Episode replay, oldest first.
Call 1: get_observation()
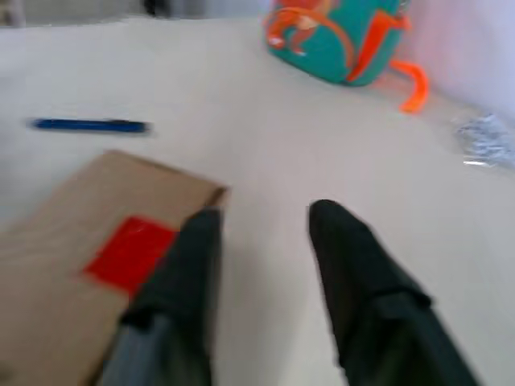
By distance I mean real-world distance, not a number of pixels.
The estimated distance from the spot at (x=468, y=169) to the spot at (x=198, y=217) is forty-two centimetres.
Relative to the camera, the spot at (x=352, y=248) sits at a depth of seven centimetres.
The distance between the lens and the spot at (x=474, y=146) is forty-two centimetres.
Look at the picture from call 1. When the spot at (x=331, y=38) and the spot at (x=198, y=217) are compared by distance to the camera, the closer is the spot at (x=198, y=217).
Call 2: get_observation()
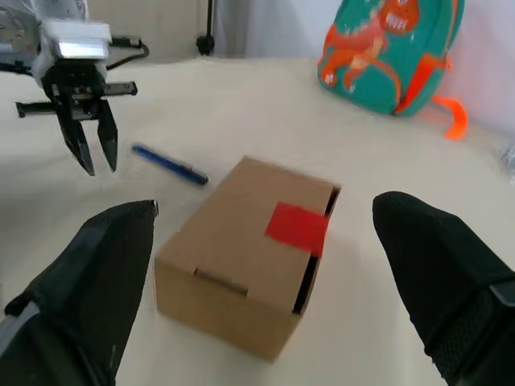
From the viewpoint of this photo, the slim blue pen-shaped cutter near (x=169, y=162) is thirty-seven centimetres away.
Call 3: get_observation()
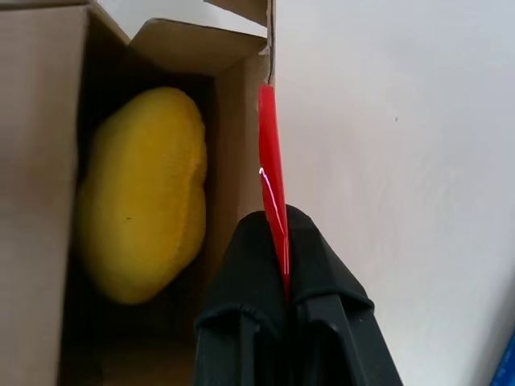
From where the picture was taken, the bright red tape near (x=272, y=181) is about seven centimetres away.
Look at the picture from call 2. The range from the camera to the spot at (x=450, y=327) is seven centimetres.
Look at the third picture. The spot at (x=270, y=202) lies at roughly seven centimetres from the camera.
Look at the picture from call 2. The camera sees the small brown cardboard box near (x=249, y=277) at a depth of nineteen centimetres.
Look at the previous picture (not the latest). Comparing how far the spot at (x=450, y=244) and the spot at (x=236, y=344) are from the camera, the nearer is the spot at (x=450, y=244).
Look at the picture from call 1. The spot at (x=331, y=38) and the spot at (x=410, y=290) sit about fifty-four centimetres from each other.
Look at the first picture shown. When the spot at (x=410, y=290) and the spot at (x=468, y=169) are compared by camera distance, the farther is the spot at (x=468, y=169).
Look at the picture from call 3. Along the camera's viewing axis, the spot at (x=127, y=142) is eleven centimetres out.
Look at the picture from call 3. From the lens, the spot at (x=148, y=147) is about eleven centimetres away.
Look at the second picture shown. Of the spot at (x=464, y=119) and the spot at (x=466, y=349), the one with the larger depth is the spot at (x=464, y=119).
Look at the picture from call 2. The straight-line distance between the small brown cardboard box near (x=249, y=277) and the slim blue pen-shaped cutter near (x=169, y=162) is twenty-three centimetres.
